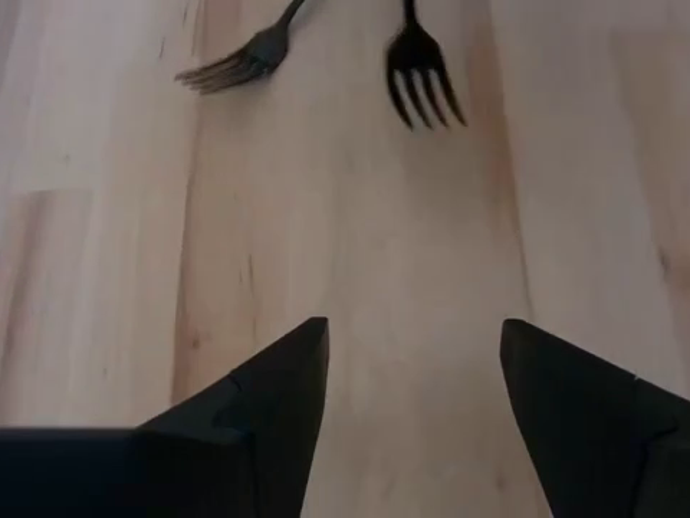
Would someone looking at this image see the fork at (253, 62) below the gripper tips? No.
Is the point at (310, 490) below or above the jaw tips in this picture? In the picture, the point at (310, 490) is below the jaw tips.
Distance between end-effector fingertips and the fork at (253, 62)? The fork at (253, 62) lies roughly 6.7in from the fingertips.
